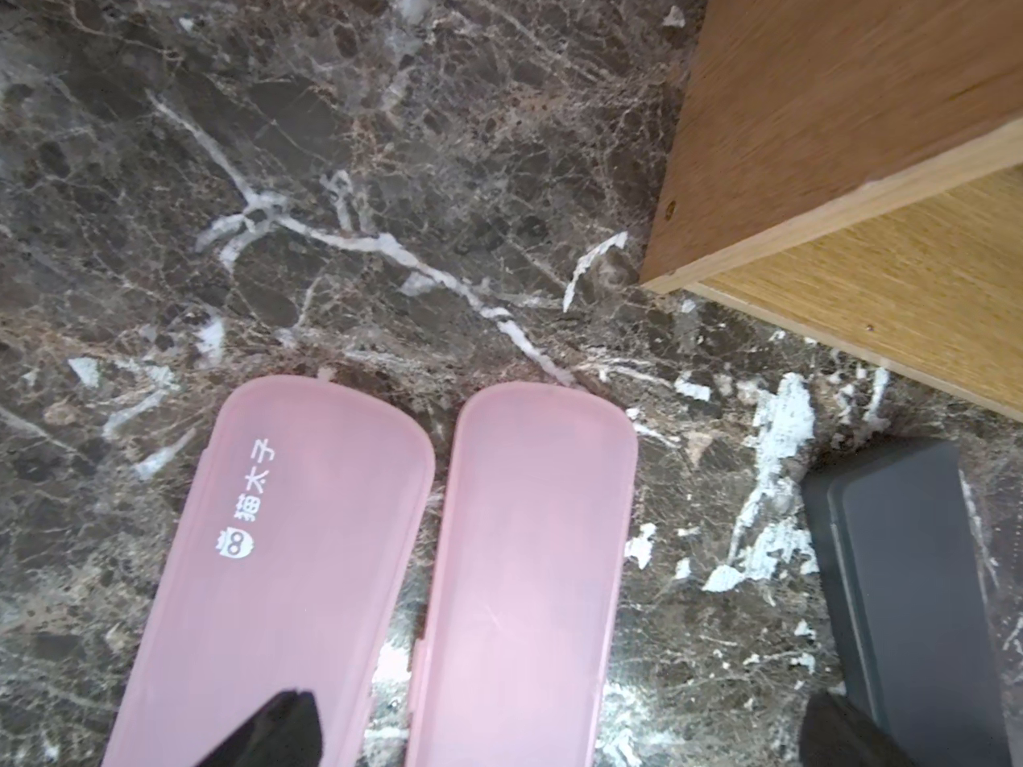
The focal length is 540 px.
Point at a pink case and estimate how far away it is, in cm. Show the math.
Pixel: (540, 488)
Opposite edges: (423, 635), (606, 663)
Size in the image = √((606 − 423)² + (663 − 635)²) = 185 px
Real size ≈ 7.3 cm
Depth = focal length × real size ÷ size in the image = 540 × 7.3 ÷ 185 = 21.3 cm
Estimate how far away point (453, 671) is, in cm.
20.3
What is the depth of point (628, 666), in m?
0.242
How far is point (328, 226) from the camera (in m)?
0.202
